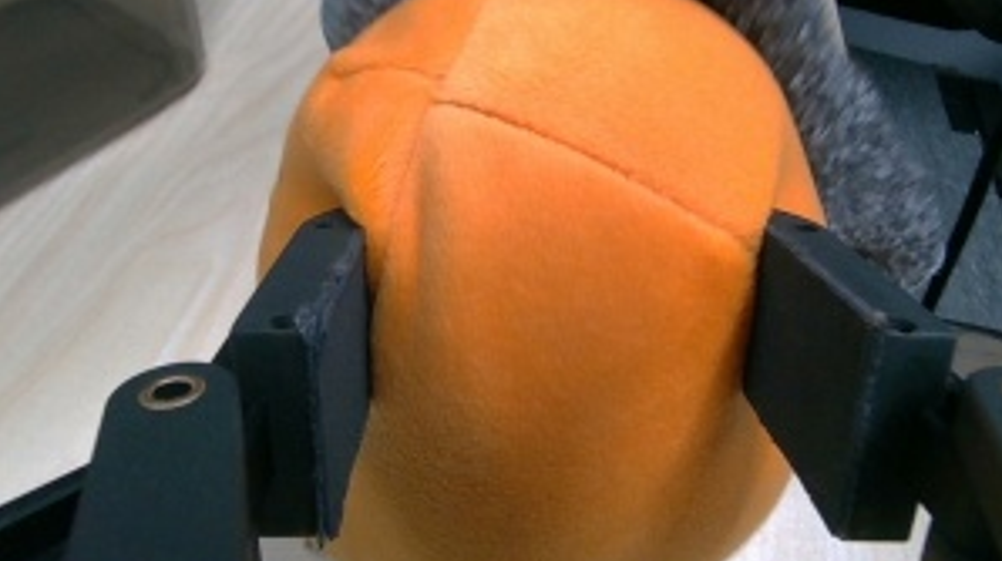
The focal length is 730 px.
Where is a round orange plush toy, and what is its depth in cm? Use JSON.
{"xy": [546, 129], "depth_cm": 8.8}
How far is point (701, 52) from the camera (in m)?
0.10
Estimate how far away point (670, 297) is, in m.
0.09
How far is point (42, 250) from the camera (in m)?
0.25
